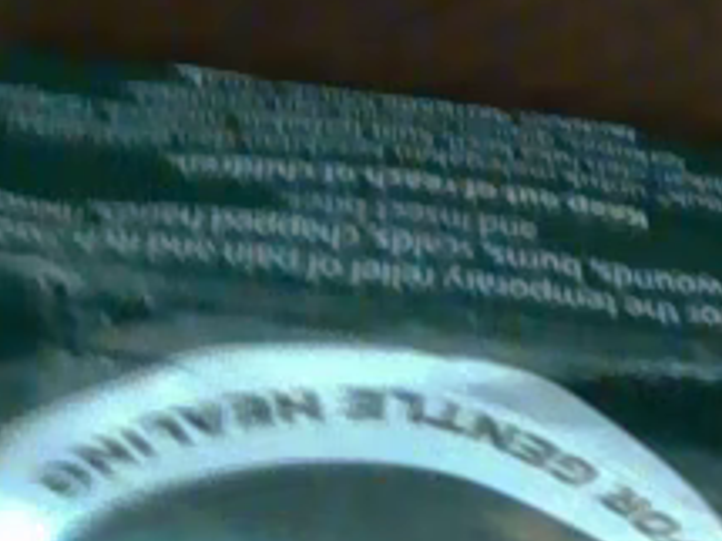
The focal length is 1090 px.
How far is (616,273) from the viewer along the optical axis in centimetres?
6.7

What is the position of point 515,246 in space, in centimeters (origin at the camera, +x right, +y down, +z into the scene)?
(0.9, -0.2, 6.7)

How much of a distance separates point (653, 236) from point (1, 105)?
4.2 cm

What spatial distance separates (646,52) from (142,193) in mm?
35

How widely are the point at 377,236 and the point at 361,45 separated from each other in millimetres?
16

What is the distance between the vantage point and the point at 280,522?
67 mm

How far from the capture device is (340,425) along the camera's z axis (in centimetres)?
6.3

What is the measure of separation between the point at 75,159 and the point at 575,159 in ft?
0.107

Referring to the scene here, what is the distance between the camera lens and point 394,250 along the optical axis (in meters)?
0.065

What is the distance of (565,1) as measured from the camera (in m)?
0.072

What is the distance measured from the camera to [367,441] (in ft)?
0.210

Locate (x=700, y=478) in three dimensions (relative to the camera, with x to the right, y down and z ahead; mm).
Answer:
(20, 12, 66)

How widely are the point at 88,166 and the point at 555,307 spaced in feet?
0.095

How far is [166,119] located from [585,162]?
0.028 metres

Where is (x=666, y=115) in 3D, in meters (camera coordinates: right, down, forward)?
(0.022, -0.011, 0.077)

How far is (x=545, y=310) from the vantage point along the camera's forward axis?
0.209 feet

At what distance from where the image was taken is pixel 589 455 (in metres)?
0.065

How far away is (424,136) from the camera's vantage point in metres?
0.073
